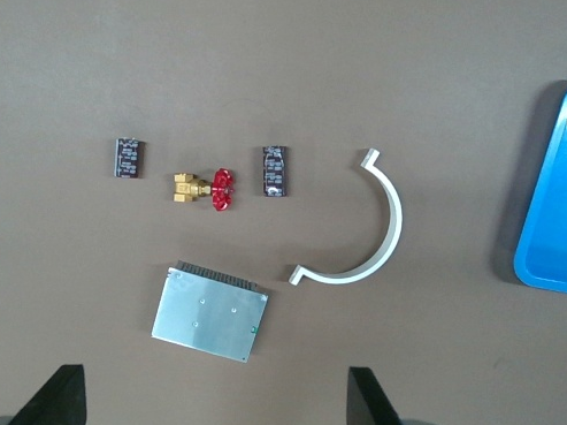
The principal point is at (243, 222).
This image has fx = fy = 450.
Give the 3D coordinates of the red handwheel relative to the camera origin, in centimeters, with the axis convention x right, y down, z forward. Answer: (-2.4, -5.3, 53.5)
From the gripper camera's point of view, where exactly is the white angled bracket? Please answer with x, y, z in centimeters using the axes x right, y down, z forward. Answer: (17.0, 4.9, 57.1)
